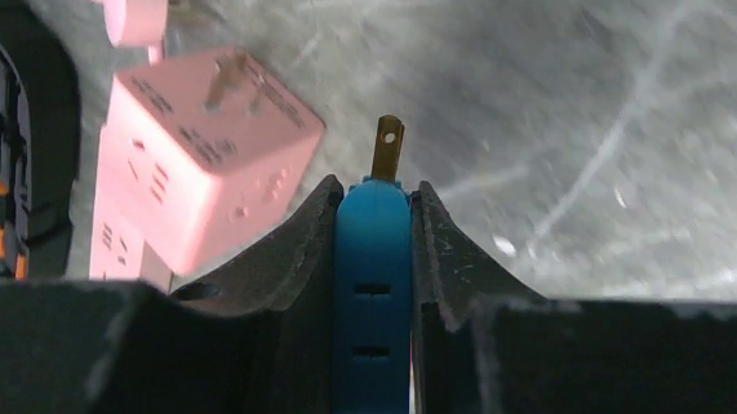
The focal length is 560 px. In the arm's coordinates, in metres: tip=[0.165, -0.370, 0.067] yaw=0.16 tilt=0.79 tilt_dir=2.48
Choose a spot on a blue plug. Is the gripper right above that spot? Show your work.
Blue plug: pixel (373, 317)
Where the gripper would land: (478, 133)
Error right in the picture ≈ 0.027 m (as if seen from straight overhead; perspective puts the point's pixel left of the landing spot)
Error up in the picture ≈ -0.003 m
Picture right, in the arm's axes = (cos(yaw), sin(yaw)) = (cos(0.16), sin(0.16)) = (0.987, 0.159)
Picture up, in the arm's axes = (-sin(yaw), cos(yaw)) = (-0.159, 0.987)
Move = error right × picture right + error up × picture up = 0.027 × (0.987, 0.159) + (-0.003) × (-0.159, 0.987) = (0.027, 0.001) m
Target = tip + move = (0.165, -0.370) + (0.027, 0.001) = (0.192, -0.369) m
Distance to move = √(0.027² + 0.001²) = 0.027 m
Lined up (within 0.02 m)? 0.027 ≥ 0.02, so no
